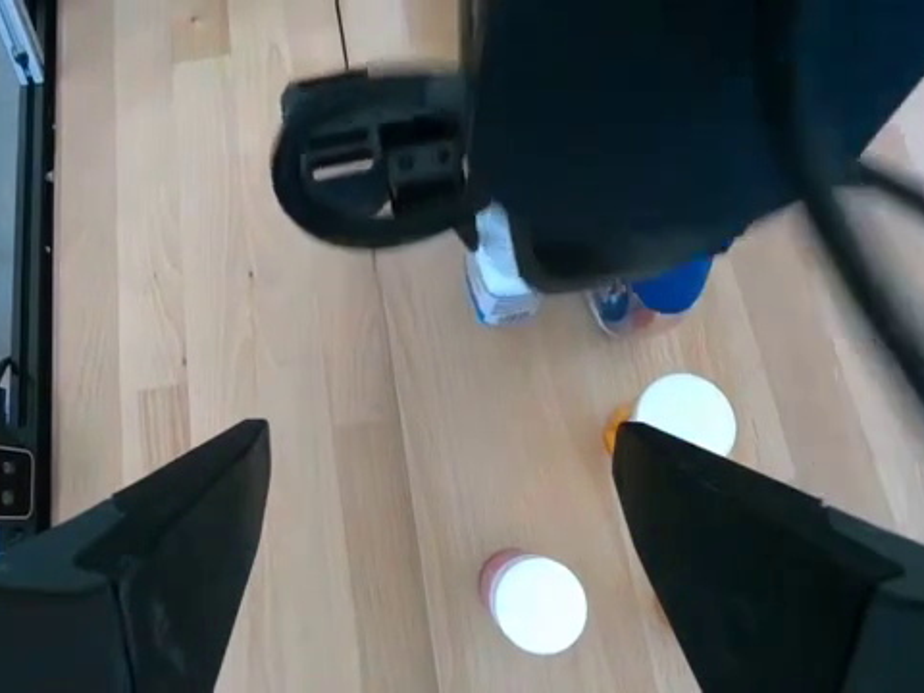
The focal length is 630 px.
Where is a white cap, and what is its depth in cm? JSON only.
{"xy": [539, 603], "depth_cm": 26.1}
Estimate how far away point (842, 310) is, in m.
0.410
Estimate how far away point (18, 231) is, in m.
0.465
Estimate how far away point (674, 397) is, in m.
0.293
